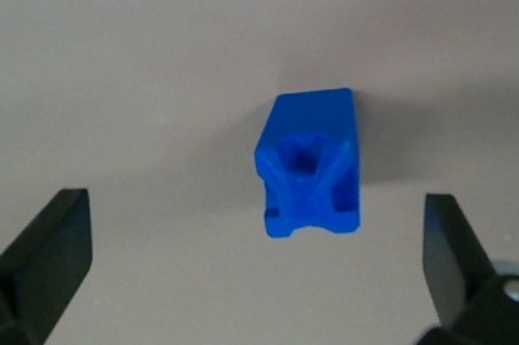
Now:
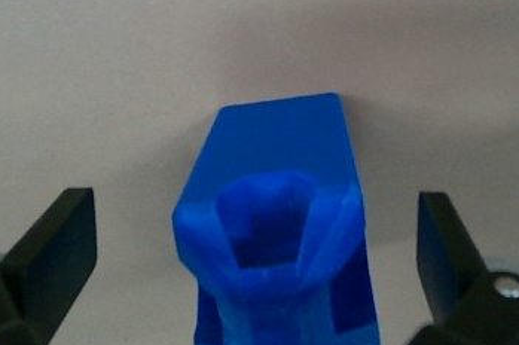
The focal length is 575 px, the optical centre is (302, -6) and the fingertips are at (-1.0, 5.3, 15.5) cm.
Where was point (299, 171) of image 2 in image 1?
[322, 133]
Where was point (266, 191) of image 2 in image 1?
[303, 143]
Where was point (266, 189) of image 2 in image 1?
[302, 142]
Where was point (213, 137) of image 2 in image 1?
[274, 113]
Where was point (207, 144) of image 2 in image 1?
[270, 116]
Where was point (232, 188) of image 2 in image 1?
[284, 140]
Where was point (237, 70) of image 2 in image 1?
[291, 64]
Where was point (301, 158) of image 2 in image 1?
[322, 126]
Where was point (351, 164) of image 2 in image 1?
[354, 132]
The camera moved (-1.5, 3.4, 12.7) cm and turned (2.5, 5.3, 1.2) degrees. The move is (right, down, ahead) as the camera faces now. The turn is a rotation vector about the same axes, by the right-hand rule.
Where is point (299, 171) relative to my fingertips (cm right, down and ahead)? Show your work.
In image 1: (322, 133)
Lens distortion: small, but the shift is too small to rely on once the turn is undone
Estimated depth ≈ 14.5 cm
Right of the camera = (x - centre x) × depth / focal length = (299 - 302) × 14.5 / 575 = -0.1 cm
Down from the camera = (y - centre y) × depth / focal length = (171 - (-6)) × 14.5 / 575 = 4.5 cm
From the fingertips = (right, down, depth) - fingertips = (-0.1, 4.5, 14.5) - (-1.0, 5.3, 15.5) = (0.9, -0.8, -1.0) cm
Between the fingers? yes
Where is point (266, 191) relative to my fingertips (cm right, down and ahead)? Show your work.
In image 1: (303, 143)
Lens distortion: small
With the camera's turn undone = (303, 143) rotated by (-2.5, -5.3, -1.2) degrees = (253, 171)
Parallax in y = 171 - 191 = -20 px
Pixels from centre = 171 - (-6) = 177 px
Depth = (focal length × move down - pixels from centre × move ahead) / parallax = (575 × 3.4 - 177 × 12.7) / (-20) = (1955 - 2247.9) / (-20) = -292.9 / (-20) = 14.6 cm
Right of the camera = (x - centre x) × depth / focal length = (266 - 302) × 14.6 / 575 = -0.9 cm
Down from the camera = (y - centre y) × depth / focal length = (191 - (-6)) × 14.6 / 575 = 5.0 cm
From the fingertips = (right, down, depth) - fingertips = (-0.9, 5.0, 14.6) - (-1.0, 5.3, 15.5) = (0.1, -0.3, -0.9) cm
Between the fingers? yes
